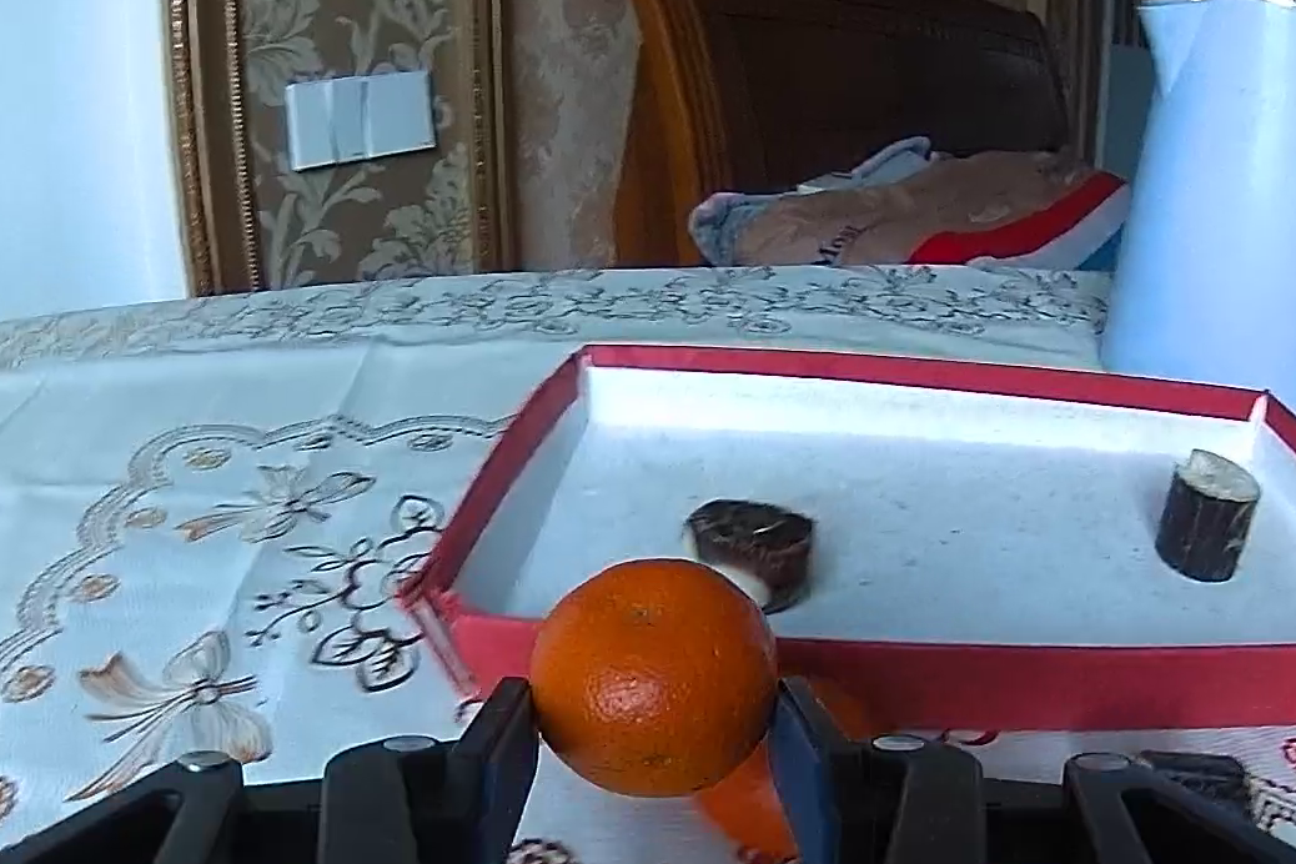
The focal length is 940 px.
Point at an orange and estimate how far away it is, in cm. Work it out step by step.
Pixel: (651, 661)
Opposite edges: (528, 677), (775, 677)
Apparent size = 775 - 528 = 247 px
Real size: about 4.0 cm
Distance from the camera = focal length * real size / apparent size = 940 * 4.0 / 247 = 15.2 cm
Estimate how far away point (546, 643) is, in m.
0.150
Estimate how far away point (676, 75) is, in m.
1.152
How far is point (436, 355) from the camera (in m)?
0.482
